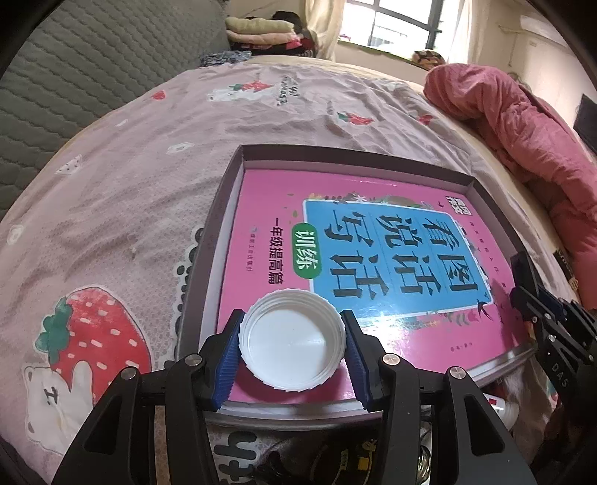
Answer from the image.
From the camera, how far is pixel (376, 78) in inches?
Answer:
26.1
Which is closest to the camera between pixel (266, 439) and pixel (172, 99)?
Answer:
pixel (266, 439)
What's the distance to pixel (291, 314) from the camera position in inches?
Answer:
4.4
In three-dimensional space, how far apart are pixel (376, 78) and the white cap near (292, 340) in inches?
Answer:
38.4
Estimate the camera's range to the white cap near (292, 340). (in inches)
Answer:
4.1
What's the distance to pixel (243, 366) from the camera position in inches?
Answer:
4.3
